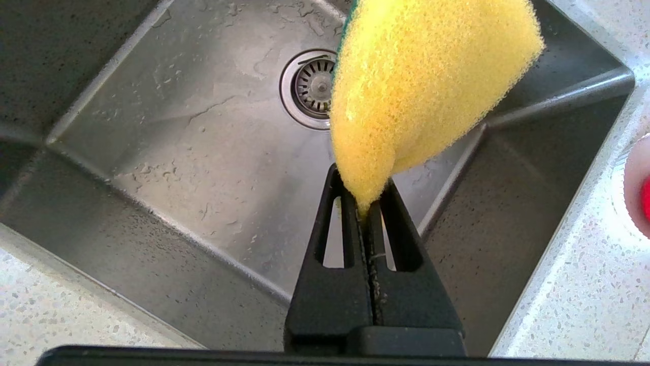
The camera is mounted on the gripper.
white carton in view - N
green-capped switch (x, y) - Not in the image
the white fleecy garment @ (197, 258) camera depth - No white fleecy garment in this image
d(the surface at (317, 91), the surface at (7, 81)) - 12.9 inches
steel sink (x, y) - (203, 153)
